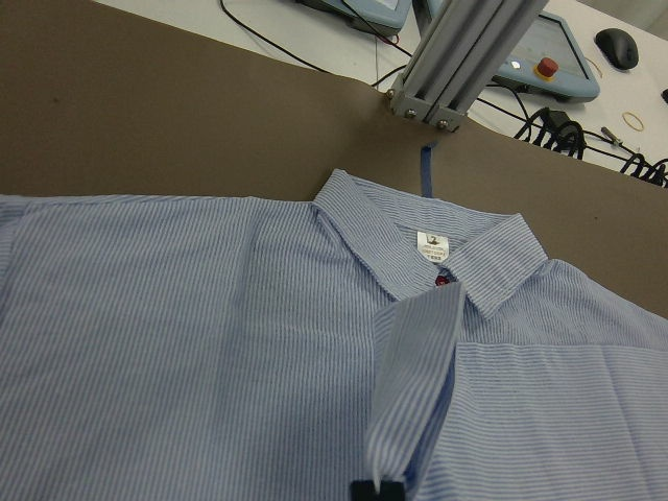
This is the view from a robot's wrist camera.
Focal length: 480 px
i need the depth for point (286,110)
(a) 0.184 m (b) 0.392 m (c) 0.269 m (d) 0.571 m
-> (b)
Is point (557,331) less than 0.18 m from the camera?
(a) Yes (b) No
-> (b)
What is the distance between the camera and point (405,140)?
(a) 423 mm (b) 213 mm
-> (a)
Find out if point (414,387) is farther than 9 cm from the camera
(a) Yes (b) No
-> (a)
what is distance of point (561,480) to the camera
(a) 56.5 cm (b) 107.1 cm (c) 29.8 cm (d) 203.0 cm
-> (c)
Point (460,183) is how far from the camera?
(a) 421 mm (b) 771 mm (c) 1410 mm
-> (a)
